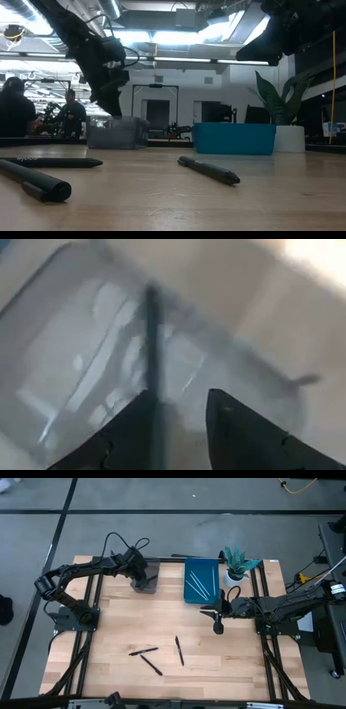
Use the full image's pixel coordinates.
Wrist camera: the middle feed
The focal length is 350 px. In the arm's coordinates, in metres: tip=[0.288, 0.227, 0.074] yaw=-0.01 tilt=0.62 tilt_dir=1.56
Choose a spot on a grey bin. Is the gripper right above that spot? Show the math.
Grey bin: at (126, 363)
Spot straight below the gripper: (171, 419)
Error right in the image ≈ -0.024 m
Error up in the image ≈ 0.031 m
Image right, in the arm's axes = (cos(yaw), sin(yaw)) = (cos(-0.01), sin(-0.01)) = (1.000, -0.010)
Image up, in the arm's axes = (-sin(yaw), cos(yaw)) = (0.010, 1.000)
Move = error right × image right + error up × image up = -0.024 × (1.000, -0.010) + 0.031 × (0.010, 1.000) = (-0.024, 0.031) m
New position = tip + move = (0.288, 0.227) + (-0.024, 0.031) = (0.264, 0.258) m
Distance to move = √((-0.024)² + 0.031²) = 0.039 m
Lined up (within 0.02 m)? 0.039 ≥ 0.02, so no
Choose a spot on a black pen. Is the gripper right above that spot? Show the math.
Black pen: at (150, 363)
Spot straight below the gripper: (171, 419)
Error right in the image ≈ -0.010 m
Error up in the image ≈ 0.031 m
Image right, in the arm's axes = (cos(yaw), sin(yaw)) = (cos(-0.01), sin(-0.01)) = (1.000, -0.010)
Image up, in the arm's axes = (-sin(yaw), cos(yaw)) = (0.010, 1.000)
Move = error right × image right + error up × image up = -0.010 × (1.000, -0.010) + 0.031 × (0.010, 1.000) = (-0.010, 0.031) m
New position = tip + move = (0.288, 0.227) + (-0.010, 0.031) = (0.278, 0.258) m
Distance to move = √((-0.010)² + 0.031²) = 0.033 m
Lined up (within 0.02 m)? 0.033 ≥ 0.02, so no
